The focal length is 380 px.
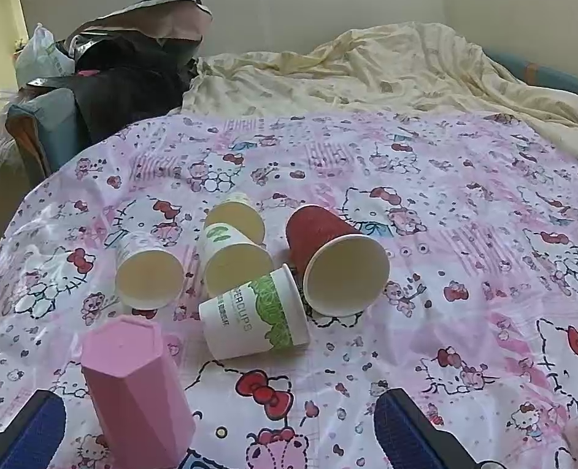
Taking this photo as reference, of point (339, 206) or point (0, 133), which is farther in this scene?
point (0, 133)

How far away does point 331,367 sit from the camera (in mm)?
309

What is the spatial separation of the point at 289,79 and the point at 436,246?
3.687ft

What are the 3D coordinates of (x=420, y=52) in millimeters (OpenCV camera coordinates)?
(587, -782, 1419)

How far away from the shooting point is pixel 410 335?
33.6cm

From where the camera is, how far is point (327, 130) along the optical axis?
822 millimetres

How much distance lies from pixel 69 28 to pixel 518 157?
1.891m

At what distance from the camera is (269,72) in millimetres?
1500

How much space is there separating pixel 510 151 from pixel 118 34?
1264 mm

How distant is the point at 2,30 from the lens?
7.841 ft

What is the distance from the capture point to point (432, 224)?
0.485 metres

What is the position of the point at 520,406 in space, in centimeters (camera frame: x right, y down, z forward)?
(19.1, 12.4, 23.6)

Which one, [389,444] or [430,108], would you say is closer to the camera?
[389,444]

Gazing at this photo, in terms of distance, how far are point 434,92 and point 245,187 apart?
0.955m

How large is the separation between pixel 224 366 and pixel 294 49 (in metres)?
1.694

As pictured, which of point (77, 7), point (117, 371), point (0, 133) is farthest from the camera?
point (77, 7)

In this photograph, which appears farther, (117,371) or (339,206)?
(339,206)

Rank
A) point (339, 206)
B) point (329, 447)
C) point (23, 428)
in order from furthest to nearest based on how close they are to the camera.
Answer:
1. point (339, 206)
2. point (329, 447)
3. point (23, 428)

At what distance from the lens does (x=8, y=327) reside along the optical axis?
1.021 feet

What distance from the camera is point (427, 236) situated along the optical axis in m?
0.462

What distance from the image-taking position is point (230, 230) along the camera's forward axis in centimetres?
39.5

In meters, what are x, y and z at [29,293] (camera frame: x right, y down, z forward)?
(-0.300, 0.063, 0.362)

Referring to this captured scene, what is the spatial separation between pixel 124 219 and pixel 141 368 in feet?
1.289
